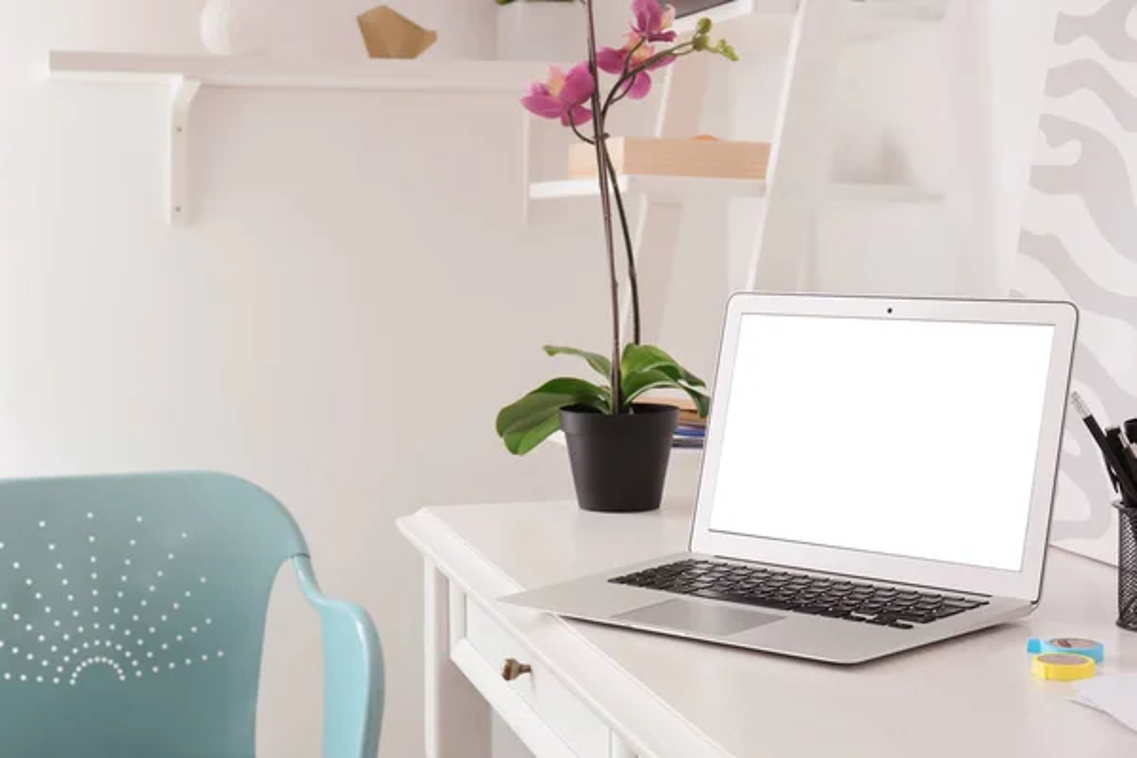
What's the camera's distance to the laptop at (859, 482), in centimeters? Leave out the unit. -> 179.4
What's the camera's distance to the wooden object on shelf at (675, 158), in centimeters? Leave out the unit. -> 223.3
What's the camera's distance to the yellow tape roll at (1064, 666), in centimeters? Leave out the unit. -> 152.6
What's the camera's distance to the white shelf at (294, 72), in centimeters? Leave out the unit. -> 254.1
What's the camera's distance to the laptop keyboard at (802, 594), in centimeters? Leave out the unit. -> 170.7
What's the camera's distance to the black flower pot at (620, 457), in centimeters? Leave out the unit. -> 203.9
